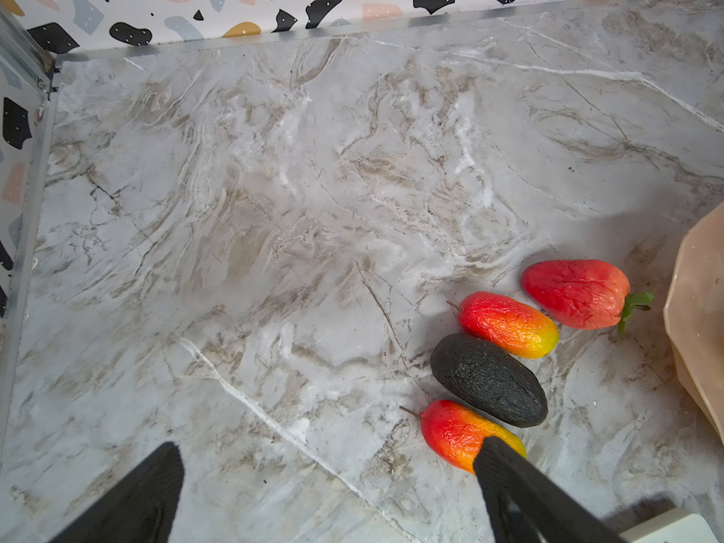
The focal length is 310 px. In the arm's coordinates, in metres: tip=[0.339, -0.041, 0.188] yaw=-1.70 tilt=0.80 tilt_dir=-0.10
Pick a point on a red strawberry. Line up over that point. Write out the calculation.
Red strawberry: at (580, 289)
Going straight down, the gripper lands at: (332, 417)
Offset right in the image: about 0.205 m
Offset up in the image: about 0.092 m
Image right, in the arm's axes = (cos(yaw), sin(yaw)) = (cos(-1.70), sin(-1.70)) = (-0.129, -0.992)
Image up, in the arm's axes = (-sin(yaw), cos(yaw)) = (0.992, -0.129)
Move = offset right * image right + offset up * image up = 0.205 * (-0.129, -0.992) + 0.092 * (0.992, -0.129) = (0.065, -0.215) m
New position = tip + move = (0.339, -0.041) + (0.065, -0.215) = (0.404, -0.256) m
Length of the move = sqrt(0.065^2 + (-0.215)^2) = 0.225 m
Lined up before moving (within 0.02 m)? 0.225 >= 0.02, so no
